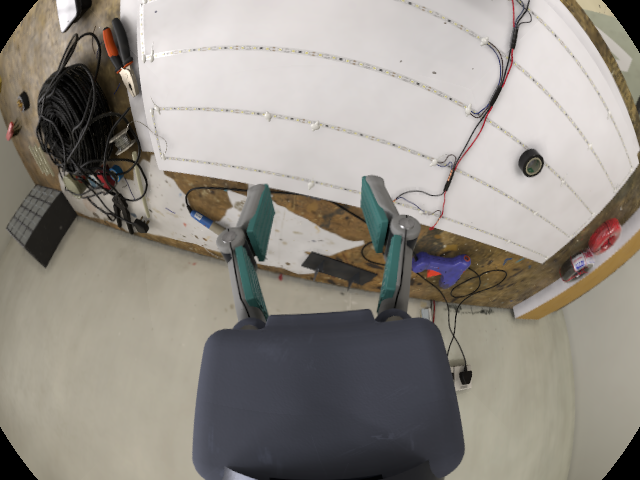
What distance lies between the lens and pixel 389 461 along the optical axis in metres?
0.030

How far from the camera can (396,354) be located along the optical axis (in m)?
0.048

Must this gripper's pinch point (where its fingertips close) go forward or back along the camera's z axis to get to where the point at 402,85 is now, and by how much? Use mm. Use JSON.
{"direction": "forward", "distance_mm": 85}

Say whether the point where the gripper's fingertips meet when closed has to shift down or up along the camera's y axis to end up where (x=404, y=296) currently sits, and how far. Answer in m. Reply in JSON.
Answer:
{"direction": "down", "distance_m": 0.043}

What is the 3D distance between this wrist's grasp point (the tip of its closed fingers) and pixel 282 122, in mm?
216

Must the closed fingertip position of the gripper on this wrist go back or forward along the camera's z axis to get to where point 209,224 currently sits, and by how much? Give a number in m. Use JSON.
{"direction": "forward", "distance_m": 0.352}

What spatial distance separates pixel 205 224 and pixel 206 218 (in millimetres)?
15

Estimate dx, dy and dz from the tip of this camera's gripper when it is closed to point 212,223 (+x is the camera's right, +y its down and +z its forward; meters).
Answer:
(-0.255, -0.018, 0.356)

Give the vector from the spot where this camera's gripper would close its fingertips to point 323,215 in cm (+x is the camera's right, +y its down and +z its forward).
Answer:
(0.9, -2.8, 31.3)

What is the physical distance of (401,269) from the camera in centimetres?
8.3

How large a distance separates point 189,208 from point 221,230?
0.096 meters

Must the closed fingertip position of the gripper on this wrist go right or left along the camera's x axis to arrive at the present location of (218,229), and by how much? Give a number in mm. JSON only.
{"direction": "left", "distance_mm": 241}

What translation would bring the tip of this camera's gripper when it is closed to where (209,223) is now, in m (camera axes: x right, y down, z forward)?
(-0.261, -0.018, 0.351)

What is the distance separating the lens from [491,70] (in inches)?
6.50

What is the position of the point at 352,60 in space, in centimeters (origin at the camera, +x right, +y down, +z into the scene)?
(3.9, -21.4, 20.4)

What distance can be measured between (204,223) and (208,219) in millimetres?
14

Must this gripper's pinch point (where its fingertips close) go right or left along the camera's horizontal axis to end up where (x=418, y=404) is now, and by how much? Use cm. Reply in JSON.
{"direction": "right", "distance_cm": 2.5}

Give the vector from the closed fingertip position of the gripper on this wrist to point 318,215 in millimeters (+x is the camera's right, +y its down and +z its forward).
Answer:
(-1, -28, 314)

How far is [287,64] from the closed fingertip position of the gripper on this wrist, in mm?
216

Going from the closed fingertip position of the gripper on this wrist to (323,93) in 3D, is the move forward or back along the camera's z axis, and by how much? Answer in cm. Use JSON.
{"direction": "forward", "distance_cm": 11.0}
